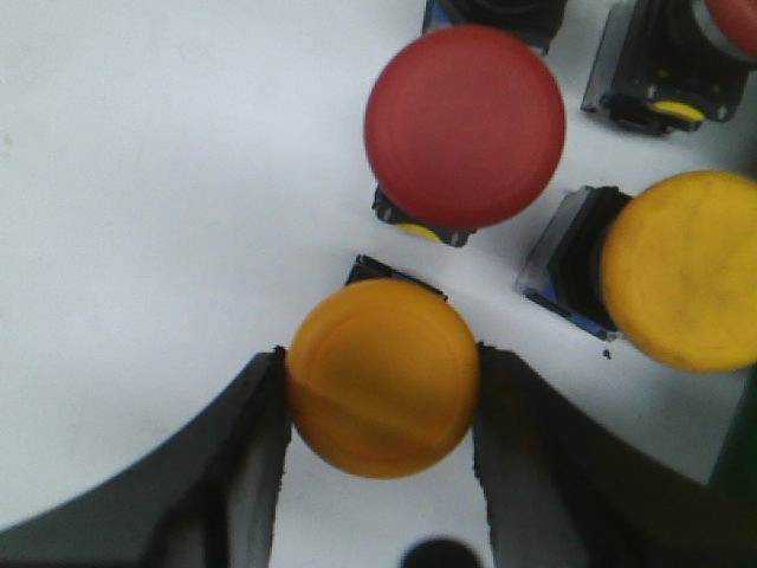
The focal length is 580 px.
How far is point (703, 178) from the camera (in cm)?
10.9
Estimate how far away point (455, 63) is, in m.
0.109
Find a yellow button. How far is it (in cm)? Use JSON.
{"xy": [382, 360], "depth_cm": 11.1}
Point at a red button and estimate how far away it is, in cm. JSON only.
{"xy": [466, 111], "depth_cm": 10.9}
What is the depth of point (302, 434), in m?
0.117
